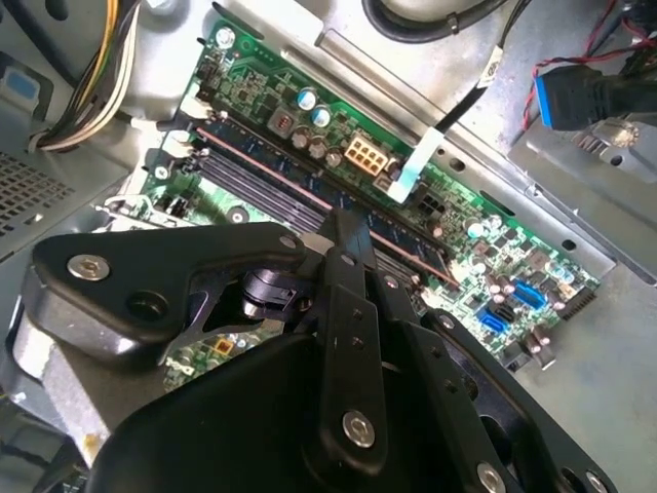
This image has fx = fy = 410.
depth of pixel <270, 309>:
10.9 centimetres
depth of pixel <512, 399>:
9.7 centimetres
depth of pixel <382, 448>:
6.2 centimetres
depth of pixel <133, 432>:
5.4 centimetres
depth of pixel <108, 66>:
18.1 centimetres
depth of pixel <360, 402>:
6.9 centimetres
